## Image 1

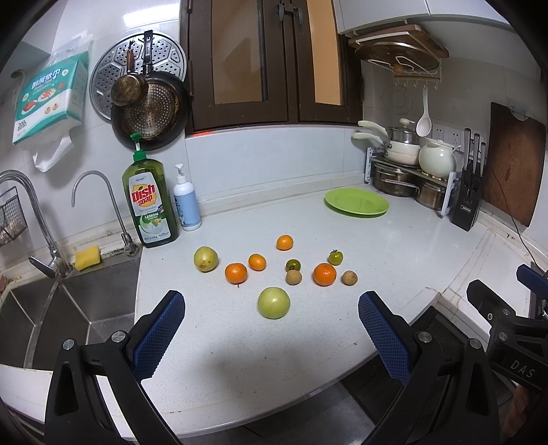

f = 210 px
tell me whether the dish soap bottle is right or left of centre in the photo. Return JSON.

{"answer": "left"}

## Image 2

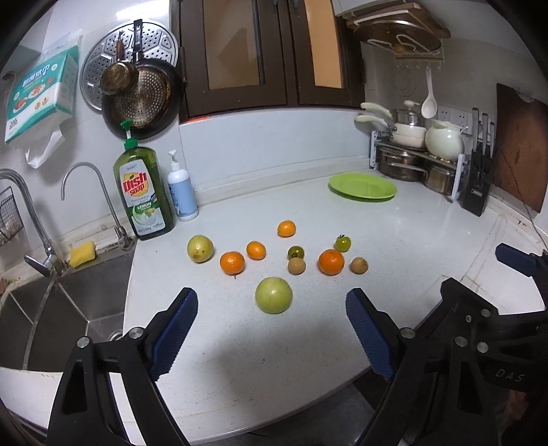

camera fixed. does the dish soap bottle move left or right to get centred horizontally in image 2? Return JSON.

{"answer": "right"}

